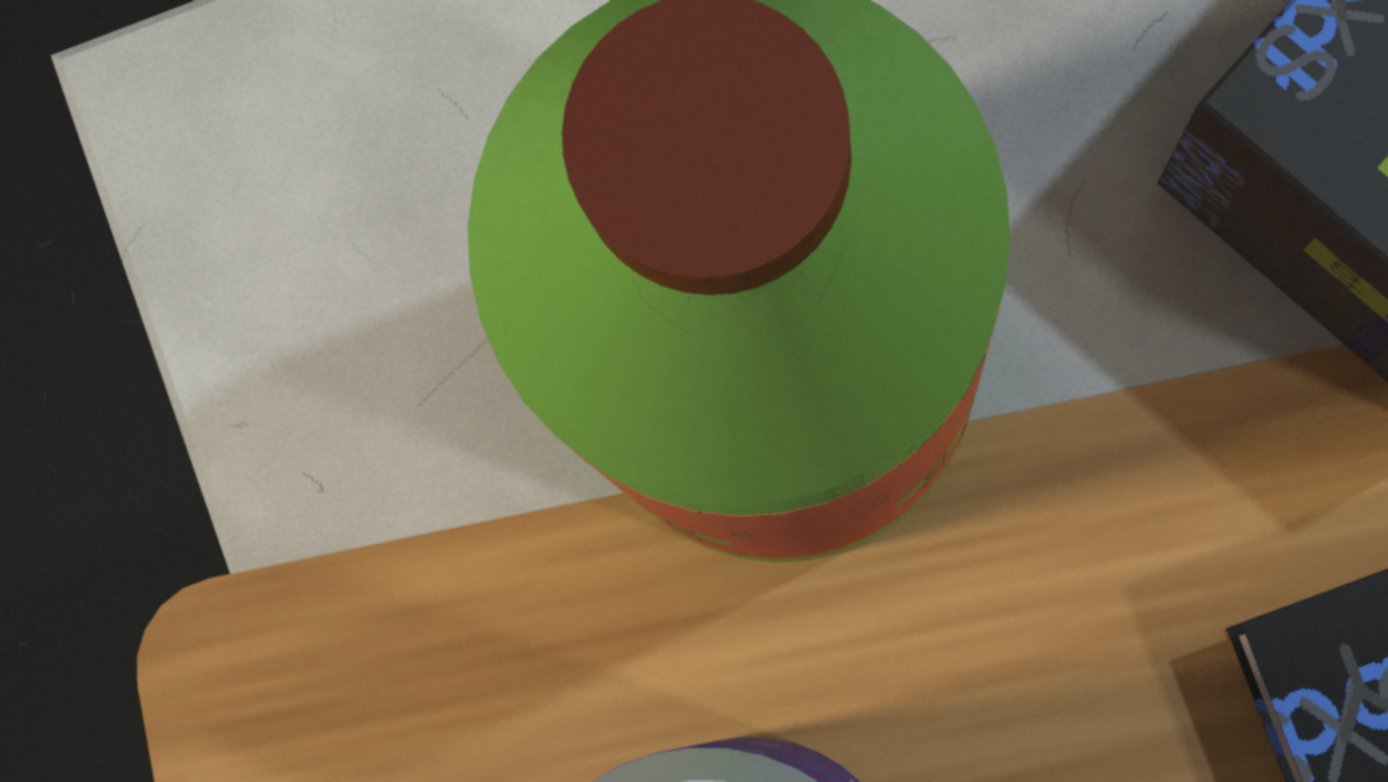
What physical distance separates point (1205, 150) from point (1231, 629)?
0.288 feet

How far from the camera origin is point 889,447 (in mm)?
355

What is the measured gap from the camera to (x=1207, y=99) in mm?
435

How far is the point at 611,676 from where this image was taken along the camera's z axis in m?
0.501

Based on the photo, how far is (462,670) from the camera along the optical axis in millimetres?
503

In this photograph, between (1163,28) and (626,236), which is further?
(1163,28)

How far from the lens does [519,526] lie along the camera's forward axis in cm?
50.5

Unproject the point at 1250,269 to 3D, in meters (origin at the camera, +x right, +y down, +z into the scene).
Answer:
(0.097, -0.021, 0.502)

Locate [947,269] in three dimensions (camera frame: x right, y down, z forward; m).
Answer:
(0.030, -0.015, 0.345)

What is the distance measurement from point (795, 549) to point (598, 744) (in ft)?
0.203

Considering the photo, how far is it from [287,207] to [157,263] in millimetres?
25

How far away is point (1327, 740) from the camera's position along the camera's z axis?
1.540 ft

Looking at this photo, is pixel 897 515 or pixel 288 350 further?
pixel 288 350

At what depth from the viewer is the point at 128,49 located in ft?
1.705

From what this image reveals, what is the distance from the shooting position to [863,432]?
13.78 inches

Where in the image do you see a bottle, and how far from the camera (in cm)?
(748, 262), 29.7 cm

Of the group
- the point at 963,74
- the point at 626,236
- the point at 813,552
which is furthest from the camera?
the point at 963,74

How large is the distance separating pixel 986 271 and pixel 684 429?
4.3cm
